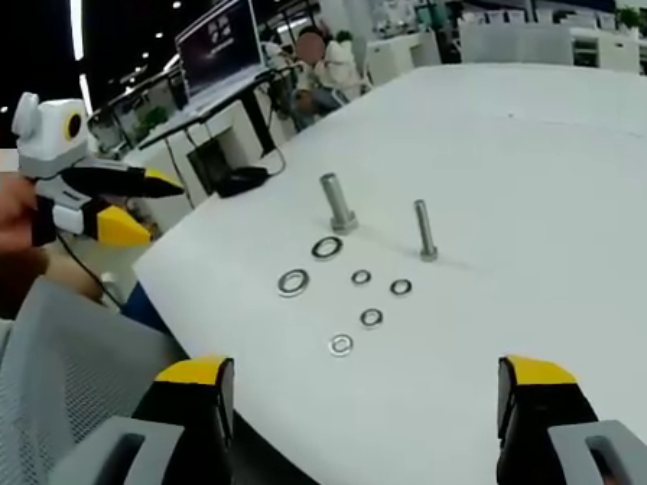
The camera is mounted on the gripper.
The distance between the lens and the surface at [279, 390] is 21.8 cm.
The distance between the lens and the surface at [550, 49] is 64.0 cm.
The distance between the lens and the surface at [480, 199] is 30.7 cm.
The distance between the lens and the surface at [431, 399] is 17.3 cm.
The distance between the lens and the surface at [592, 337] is 14.6 cm.
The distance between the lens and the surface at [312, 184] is 47.5 cm.
